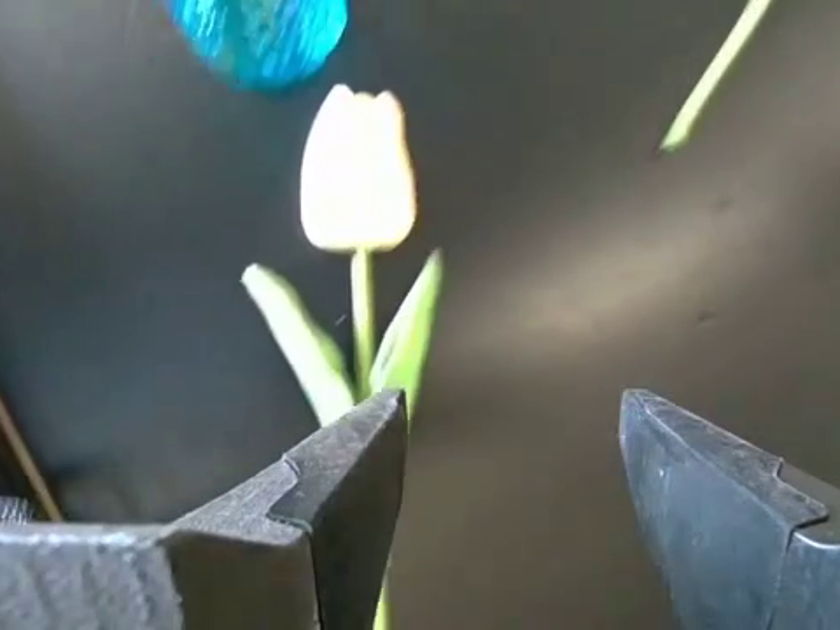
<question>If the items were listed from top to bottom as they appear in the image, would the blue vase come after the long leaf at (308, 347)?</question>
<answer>no</answer>
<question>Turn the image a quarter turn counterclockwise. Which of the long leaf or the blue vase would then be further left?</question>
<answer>the blue vase</answer>
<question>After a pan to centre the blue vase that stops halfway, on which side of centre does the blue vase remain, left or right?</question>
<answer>left</answer>
